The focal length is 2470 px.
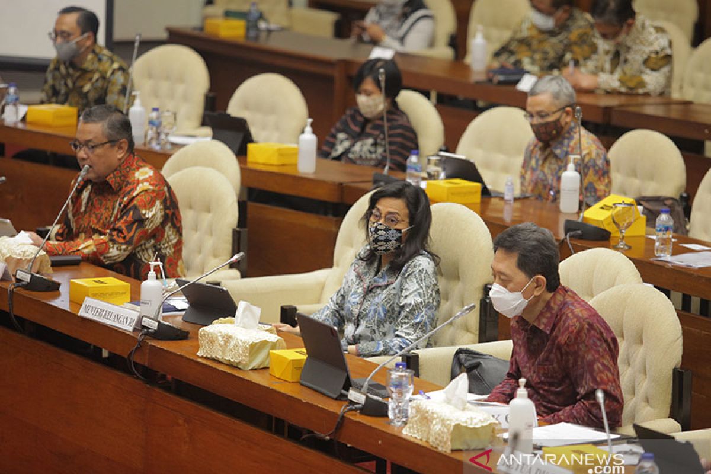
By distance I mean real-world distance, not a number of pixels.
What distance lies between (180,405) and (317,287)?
265cm

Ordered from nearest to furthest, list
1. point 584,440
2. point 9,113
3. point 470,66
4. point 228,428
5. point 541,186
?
1. point 584,440
2. point 228,428
3. point 541,186
4. point 9,113
5. point 470,66

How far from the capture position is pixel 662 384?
6.68m

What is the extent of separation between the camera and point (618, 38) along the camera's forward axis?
579 inches

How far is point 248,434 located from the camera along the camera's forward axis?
651cm

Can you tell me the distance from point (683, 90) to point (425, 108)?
3362 mm

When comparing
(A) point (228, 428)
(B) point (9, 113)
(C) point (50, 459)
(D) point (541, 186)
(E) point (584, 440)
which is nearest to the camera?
(E) point (584, 440)

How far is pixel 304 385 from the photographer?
6.39 m

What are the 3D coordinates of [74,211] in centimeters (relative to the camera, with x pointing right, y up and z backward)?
(-111, 10, -974)

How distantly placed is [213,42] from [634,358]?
11.7 metres

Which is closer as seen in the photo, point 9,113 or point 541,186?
point 541,186

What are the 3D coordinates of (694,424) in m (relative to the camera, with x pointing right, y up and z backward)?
(1.16, -0.64, -8.45)

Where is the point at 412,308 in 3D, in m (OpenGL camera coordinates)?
(0.18, -0.23, -7.73)

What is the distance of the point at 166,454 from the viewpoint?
7.00 m

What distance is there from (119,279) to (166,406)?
1.54 m

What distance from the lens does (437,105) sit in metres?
15.9

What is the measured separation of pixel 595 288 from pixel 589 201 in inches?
119

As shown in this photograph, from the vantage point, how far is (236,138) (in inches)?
486

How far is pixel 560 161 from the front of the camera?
10.9 metres

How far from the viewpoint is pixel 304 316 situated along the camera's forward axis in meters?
6.30

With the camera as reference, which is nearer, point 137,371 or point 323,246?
point 137,371

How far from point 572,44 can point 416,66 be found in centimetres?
111

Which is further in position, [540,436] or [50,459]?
[50,459]
